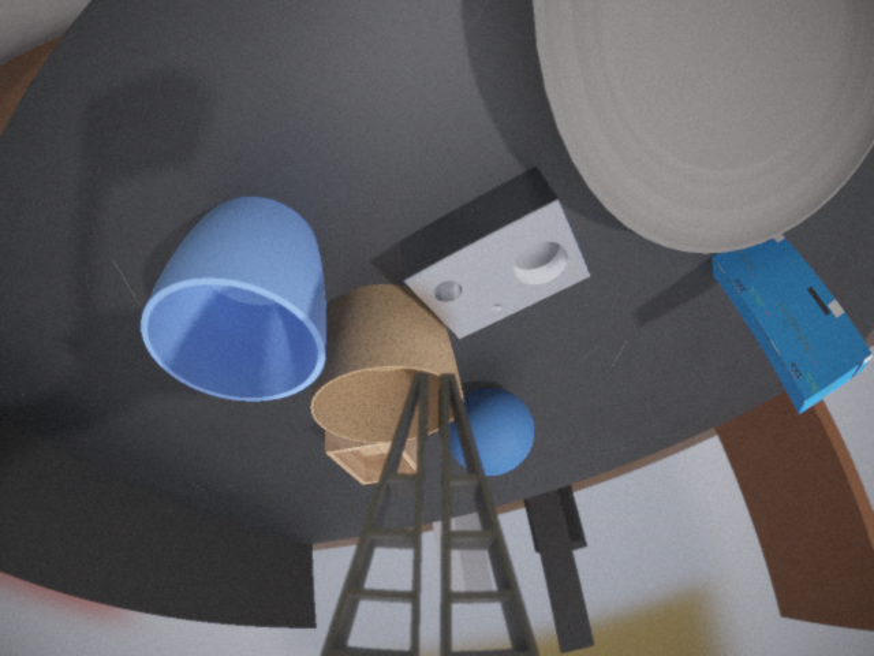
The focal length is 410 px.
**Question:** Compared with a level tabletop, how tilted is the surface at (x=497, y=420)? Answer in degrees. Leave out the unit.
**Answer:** 78

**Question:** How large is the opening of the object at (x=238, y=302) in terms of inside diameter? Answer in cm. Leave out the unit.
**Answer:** 7.2

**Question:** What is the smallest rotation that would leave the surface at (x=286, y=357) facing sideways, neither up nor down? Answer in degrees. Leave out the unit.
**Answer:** 3

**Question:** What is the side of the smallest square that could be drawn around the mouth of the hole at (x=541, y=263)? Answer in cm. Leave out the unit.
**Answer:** 2.6

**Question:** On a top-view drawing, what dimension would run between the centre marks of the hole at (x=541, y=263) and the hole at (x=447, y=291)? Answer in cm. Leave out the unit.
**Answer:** 4.5

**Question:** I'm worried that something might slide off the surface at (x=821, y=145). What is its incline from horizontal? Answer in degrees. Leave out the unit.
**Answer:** 30

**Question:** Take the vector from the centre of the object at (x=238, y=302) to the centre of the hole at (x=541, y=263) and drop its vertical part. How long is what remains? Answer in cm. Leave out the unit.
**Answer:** 13.5

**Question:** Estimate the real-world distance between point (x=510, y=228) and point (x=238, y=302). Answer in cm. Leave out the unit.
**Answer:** 14.4

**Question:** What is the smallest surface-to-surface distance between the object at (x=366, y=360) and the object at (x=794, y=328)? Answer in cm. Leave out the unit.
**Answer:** 18.6

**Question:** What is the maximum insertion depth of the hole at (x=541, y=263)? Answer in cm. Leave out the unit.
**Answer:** 1.1

